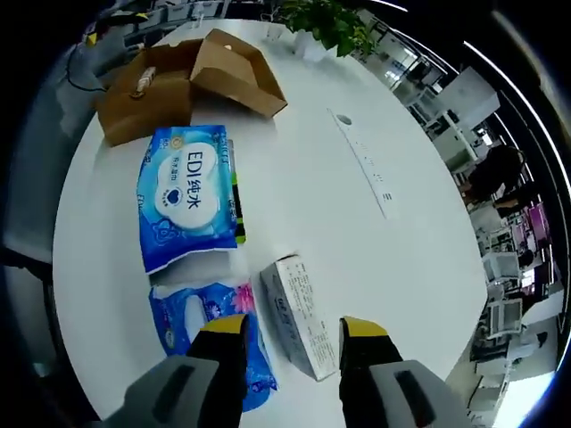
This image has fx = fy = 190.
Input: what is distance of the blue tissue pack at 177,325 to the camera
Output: 11 cm
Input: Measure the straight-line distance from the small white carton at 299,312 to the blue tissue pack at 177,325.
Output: 10 cm
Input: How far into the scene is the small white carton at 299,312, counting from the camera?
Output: 14 cm
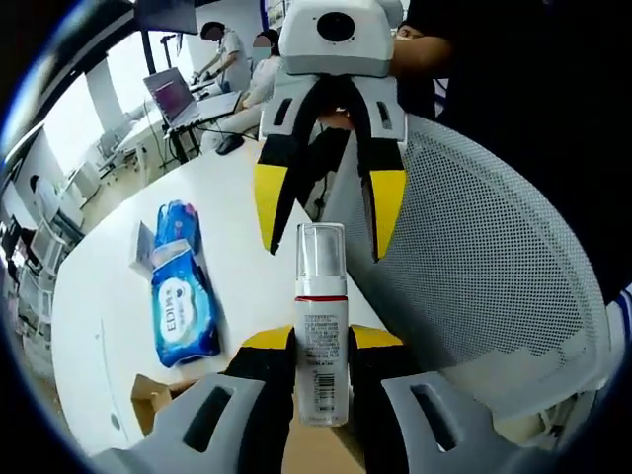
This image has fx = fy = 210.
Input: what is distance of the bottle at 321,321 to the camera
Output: 10 cm
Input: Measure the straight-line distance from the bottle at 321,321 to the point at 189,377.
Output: 29 cm
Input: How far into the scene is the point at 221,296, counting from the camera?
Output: 29 cm
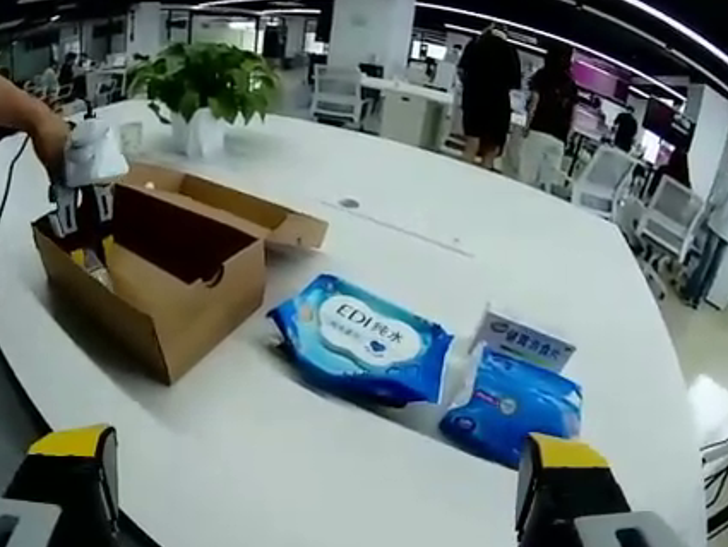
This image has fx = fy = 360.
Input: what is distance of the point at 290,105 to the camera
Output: 457 cm
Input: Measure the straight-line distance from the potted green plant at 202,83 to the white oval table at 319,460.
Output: 80 cm
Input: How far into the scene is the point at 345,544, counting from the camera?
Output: 21 cm
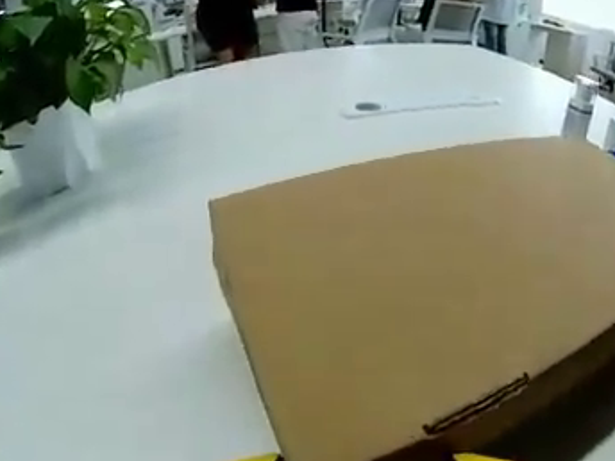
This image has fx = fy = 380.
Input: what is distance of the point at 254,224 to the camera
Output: 17 cm
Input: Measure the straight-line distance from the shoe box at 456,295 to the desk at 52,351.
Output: 30 cm
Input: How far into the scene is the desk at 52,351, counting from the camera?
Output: 25 cm
